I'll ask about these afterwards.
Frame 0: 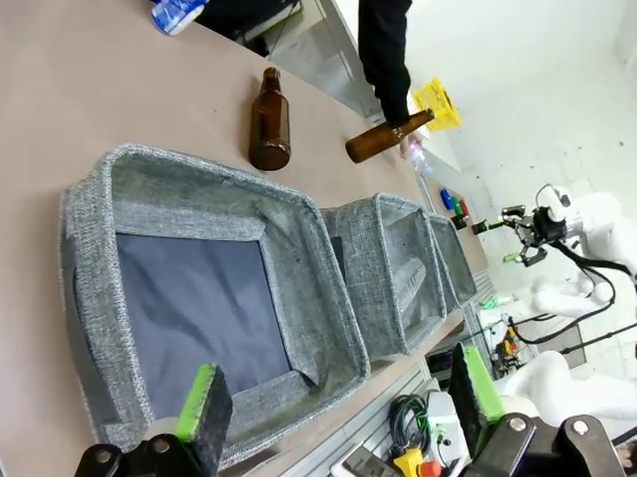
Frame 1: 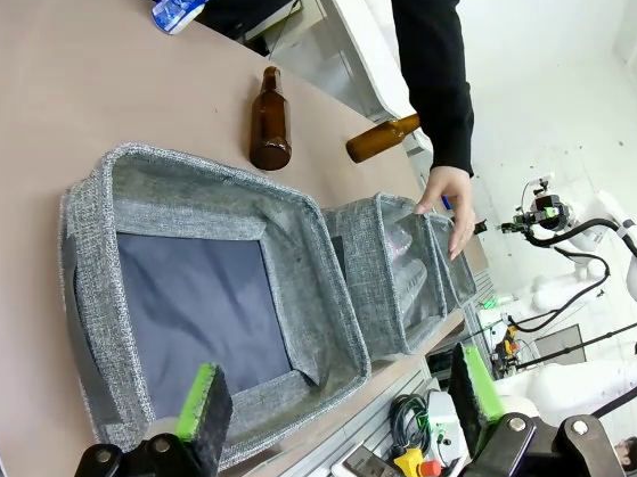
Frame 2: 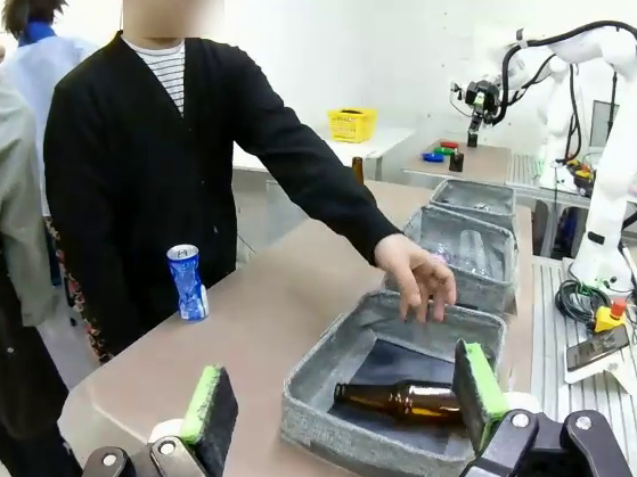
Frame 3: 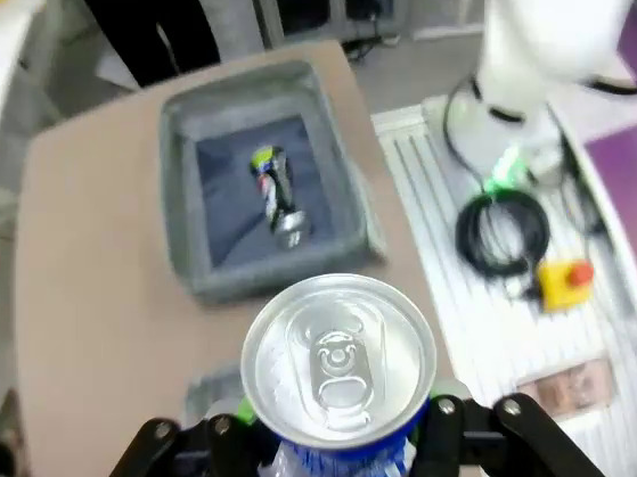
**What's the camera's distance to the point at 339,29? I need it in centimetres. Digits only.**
165.9

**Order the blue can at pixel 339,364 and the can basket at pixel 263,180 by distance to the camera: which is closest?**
blue can

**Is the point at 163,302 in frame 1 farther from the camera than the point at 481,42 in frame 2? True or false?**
False

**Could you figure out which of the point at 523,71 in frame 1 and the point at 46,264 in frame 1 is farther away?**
point at 523,71 in frame 1

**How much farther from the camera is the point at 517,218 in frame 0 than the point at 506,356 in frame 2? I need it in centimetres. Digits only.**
33.7

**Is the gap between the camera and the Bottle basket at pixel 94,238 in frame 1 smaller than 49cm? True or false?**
True

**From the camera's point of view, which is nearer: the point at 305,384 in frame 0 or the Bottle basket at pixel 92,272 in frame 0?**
Bottle basket at pixel 92,272 in frame 0

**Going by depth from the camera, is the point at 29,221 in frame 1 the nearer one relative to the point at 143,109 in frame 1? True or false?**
True

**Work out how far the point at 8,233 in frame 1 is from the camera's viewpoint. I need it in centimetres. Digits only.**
23.6

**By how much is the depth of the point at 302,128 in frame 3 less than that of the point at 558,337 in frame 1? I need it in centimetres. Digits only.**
172.6

